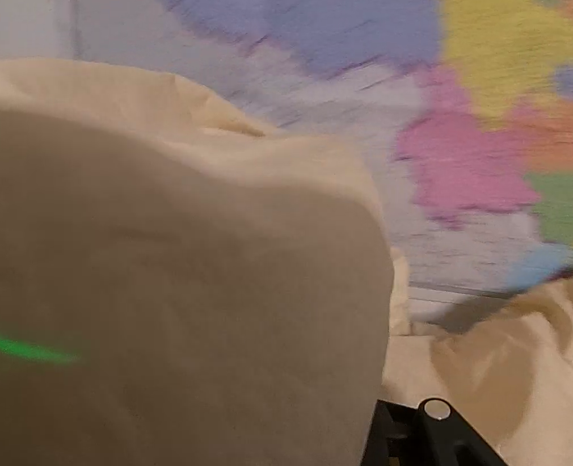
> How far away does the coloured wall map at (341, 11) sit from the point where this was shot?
21.8 centimetres.
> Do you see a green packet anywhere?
No.
